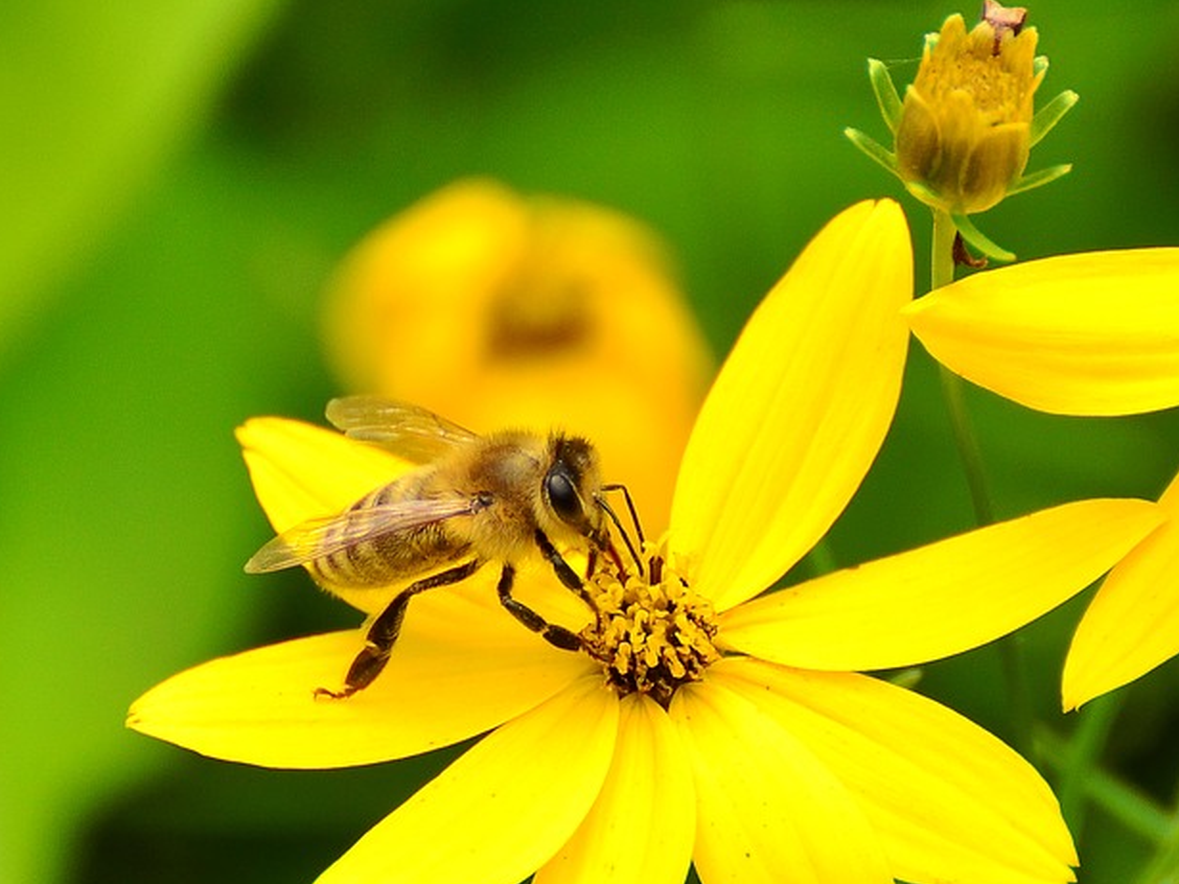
(1) What's the distance to the yellow petal seen at (370, 720) from the camera position? Reply in plain English.
Solution: Close to 14.8cm.
(2) What's the end-to-end length of the yellow petal seen at (370, 720)? Reply in plain English.
Solution: About 2.0cm, I think.
(3) From this vantage point, how far off is the yellow flower seen at (689, 689)? Reply in plain English.
Solution: It's about 15.1cm away.
